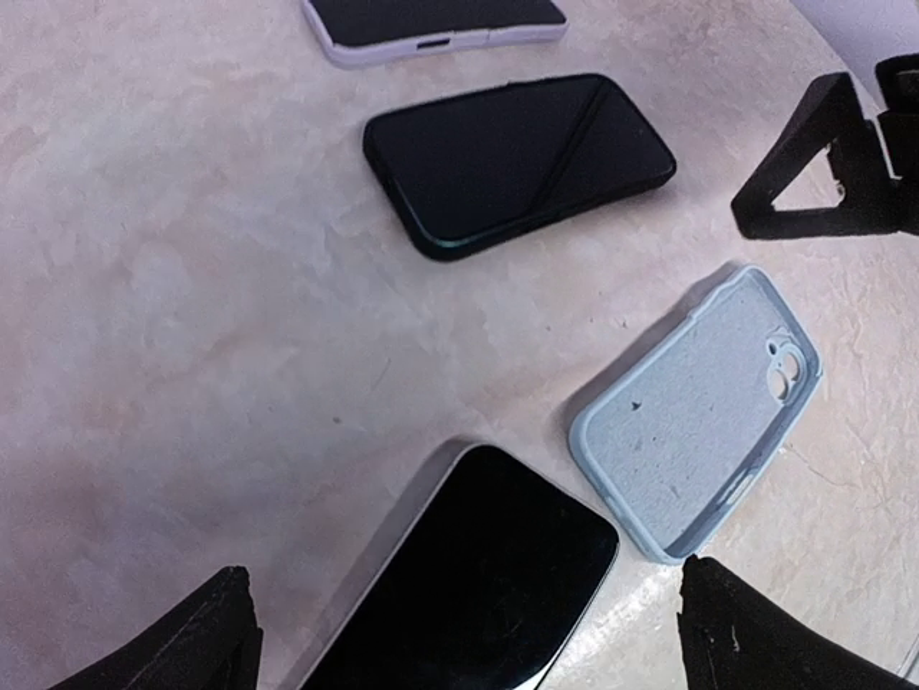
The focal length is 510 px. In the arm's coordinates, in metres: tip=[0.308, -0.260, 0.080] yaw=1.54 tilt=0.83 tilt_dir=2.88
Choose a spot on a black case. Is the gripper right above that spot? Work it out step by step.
Black case: pixel (517, 160)
Spot straight below the gripper: (419, 569)
Error right in the picture ≈ 0.041 m
Error up in the picture ≈ 0.164 m
Picture right, in the arm's axes = (cos(yaw), sin(yaw)) = (cos(1.54), sin(1.54)) = (0.031, 1.000)
Picture up, in the arm's axes = (-sin(yaw), cos(yaw)) = (-1.000, 0.031)
Move = error right × picture right + error up × picture up = 0.041 × (0.031, 1.000) + 0.164 × (-1.000, 0.031) = (-0.163, 0.046) m
Target = tip + move = (0.308, -0.260) + (-0.163, 0.046) = (0.145, -0.214) m
Distance to move = √((-0.163)² + 0.046²) = 0.169 m
Lined up (within 0.02 m)? 0.169 ≥ 0.02, so no
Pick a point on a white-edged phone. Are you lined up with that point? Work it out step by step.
White-edged phone: pixel (432, 22)
Spot straight below the gripper: (419, 569)
Error right in the picture ≈ 0.001 m
Error up in the picture ≈ 0.256 m
Picture right, in the arm's axes = (cos(yaw), sin(yaw)) = (cos(1.54), sin(1.54)) = (0.031, 1.000)
Picture up, in the arm's axes = (-sin(yaw), cos(yaw)) = (-1.000, 0.031)
Move = error right × picture right + error up × picture up = 0.001 × (0.031, 1.000) + 0.256 × (-1.000, 0.031) = (-0.256, 0.009) m
Target = tip + move = (0.308, -0.260) + (-0.256, 0.009) = (0.052, -0.251) m
Distance to move = √((-0.256)² + 0.009²) = 0.256 m
Lined up (within 0.02 m)? 0.256 ≥ 0.02, so no
